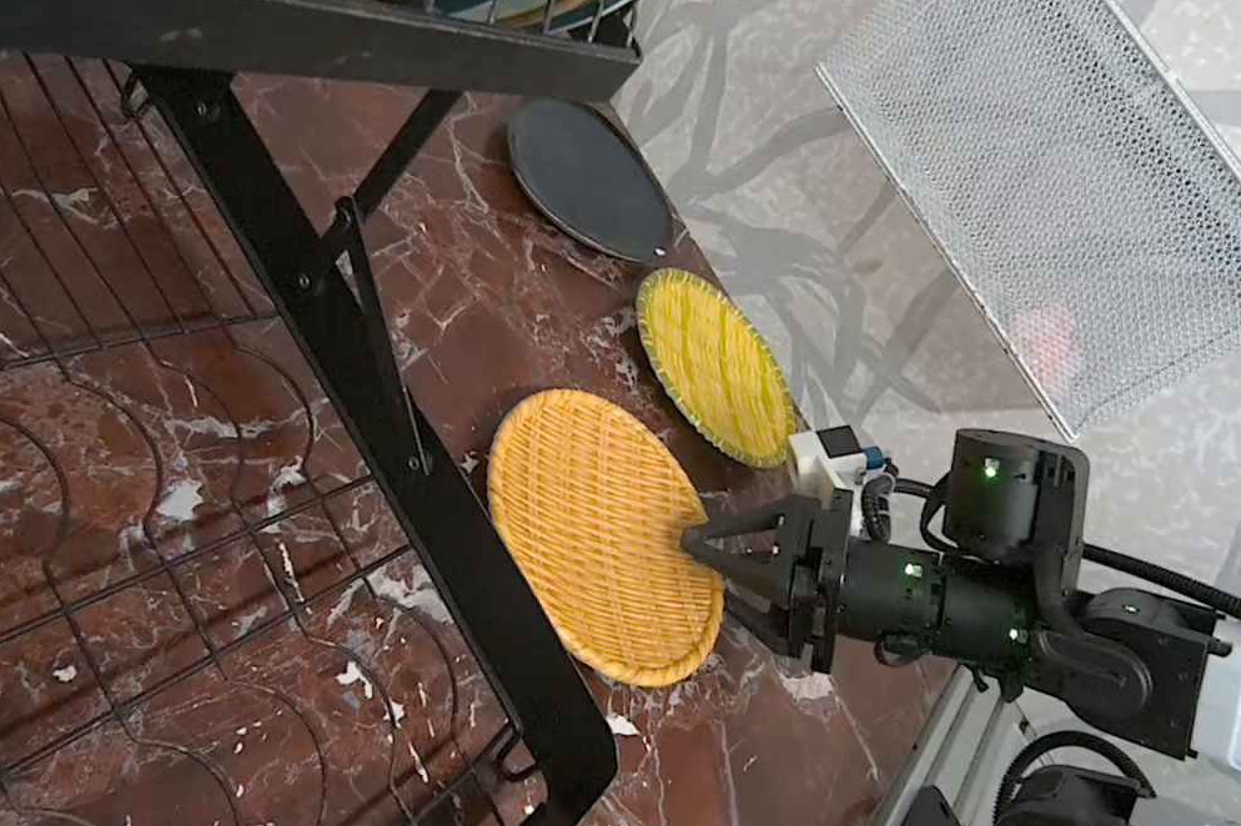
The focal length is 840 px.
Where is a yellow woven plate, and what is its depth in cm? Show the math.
Location: (594, 502)
Endpoints: (530, 396), (690, 672)
Span in pixels = √((690 - 530)² + (672 - 396)²) = 319 px
Actual span ≈ 18.2 cm
Distance from the camera = focal length · actual span / span in pixels = 840 · 18.2 / 319 = 47.9 cm
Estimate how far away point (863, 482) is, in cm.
56.0
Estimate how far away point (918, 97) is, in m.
0.723
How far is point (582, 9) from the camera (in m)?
0.244
